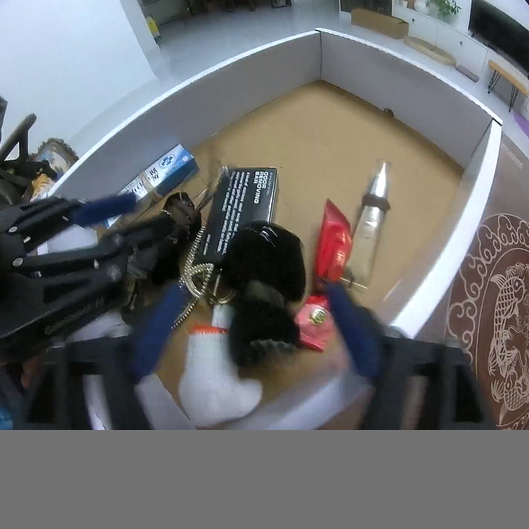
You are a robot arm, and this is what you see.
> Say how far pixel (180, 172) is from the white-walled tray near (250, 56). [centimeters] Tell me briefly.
The real-world distance between pixel (180, 172) and the white-walled tray near (250, 56) is approximately 16.9 centimetres.
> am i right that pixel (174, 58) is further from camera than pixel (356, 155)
Yes
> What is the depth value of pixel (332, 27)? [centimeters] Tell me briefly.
Pixel (332, 27) has a depth from the camera of 199.7 centimetres.
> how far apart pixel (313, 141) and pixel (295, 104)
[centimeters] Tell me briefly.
The real-world distance between pixel (313, 141) and pixel (295, 104) is approximately 8.4 centimetres.
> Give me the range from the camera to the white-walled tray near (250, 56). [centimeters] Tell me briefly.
Looking through the camera, the white-walled tray near (250, 56) is about 24.4 centimetres away.
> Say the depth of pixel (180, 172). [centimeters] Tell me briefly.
Pixel (180, 172) is at a depth of 25.2 centimetres.
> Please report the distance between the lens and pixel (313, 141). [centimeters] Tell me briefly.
The z-distance from the camera to pixel (313, 141) is 27.8 centimetres.
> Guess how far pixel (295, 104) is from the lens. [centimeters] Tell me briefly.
The estimated depth of pixel (295, 104) from the camera is 31.8 centimetres.
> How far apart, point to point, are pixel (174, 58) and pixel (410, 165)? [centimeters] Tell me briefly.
In the real scene, pixel (174, 58) and pixel (410, 165) are separated by 274.7 centimetres, point to point.
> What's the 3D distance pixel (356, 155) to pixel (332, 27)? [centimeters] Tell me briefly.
As the crow flies, pixel (356, 155) to pixel (332, 27) is 283.3 centimetres.
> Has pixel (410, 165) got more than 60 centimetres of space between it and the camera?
No
